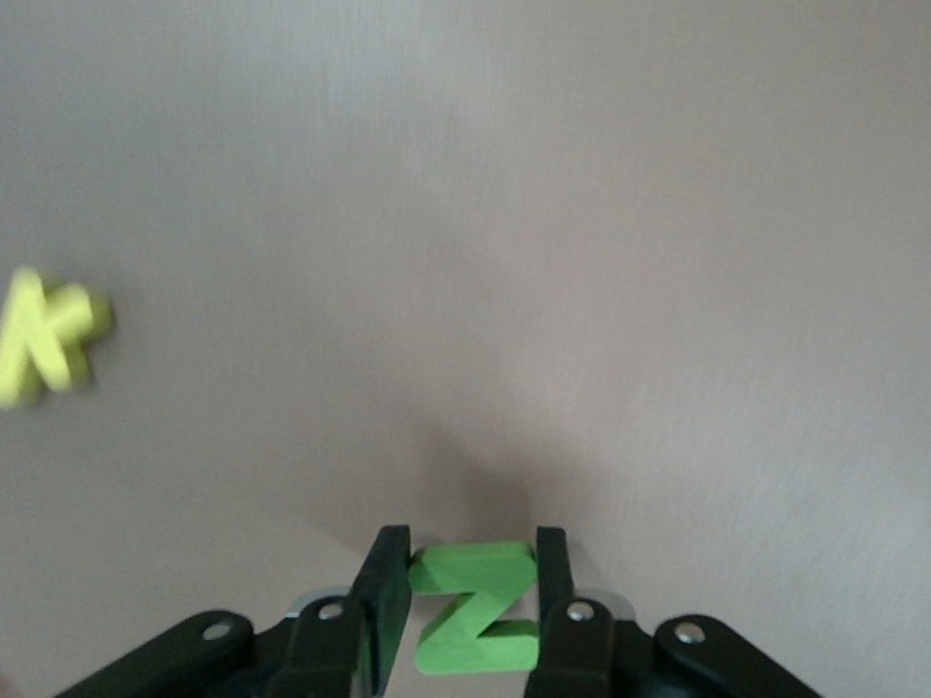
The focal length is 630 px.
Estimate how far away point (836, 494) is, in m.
0.166
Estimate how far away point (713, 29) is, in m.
0.161
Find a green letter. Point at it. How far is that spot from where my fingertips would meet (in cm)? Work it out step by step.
Where the fingertips would meet: at (470, 586), depth ≈ 16.4 cm
Green letter: at (471, 605), depth ≈ 15.0 cm
Ahead = object depth - fingertip depth = 15.0 - 16.4 = -1.4 cm
Right of the fingertips ≈ 0.1 cm
Down from the fingertips ≈ -0.1 cm
Total distance = √(ahead² + right² + down²) = √((-1.4)² + 0.1² + (-0.1)²) = 1.4 cm
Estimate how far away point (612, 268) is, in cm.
16.5
